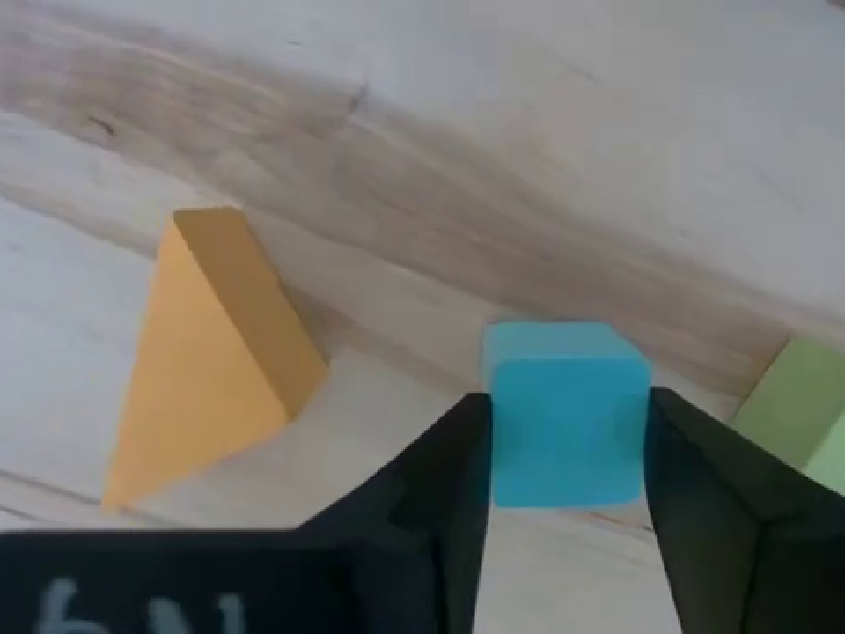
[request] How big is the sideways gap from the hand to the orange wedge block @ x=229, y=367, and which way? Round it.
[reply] 6 cm to the left
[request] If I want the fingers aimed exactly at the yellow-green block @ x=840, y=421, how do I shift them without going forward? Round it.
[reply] 5 cm to the right, 0 cm down
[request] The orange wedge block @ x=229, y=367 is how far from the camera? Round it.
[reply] 10 cm
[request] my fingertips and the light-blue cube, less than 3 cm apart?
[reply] yes
